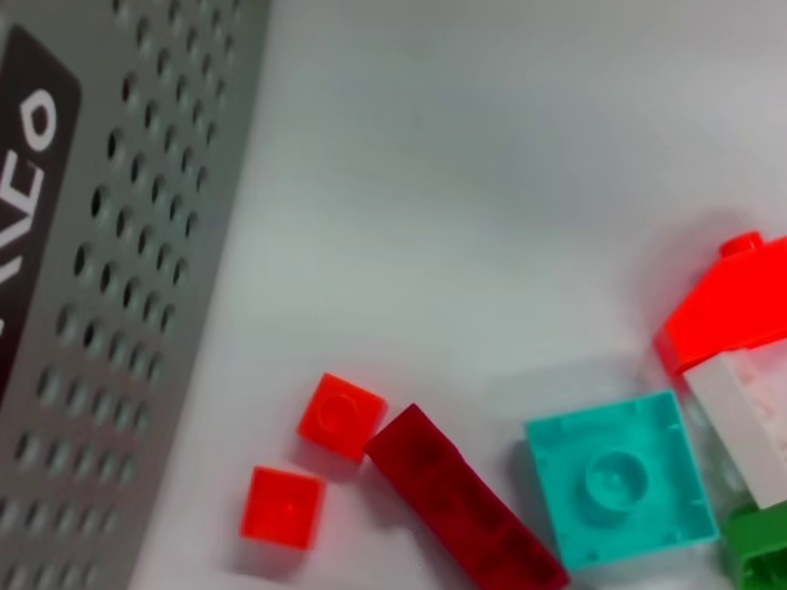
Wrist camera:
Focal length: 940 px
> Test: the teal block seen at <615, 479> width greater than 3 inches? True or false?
false
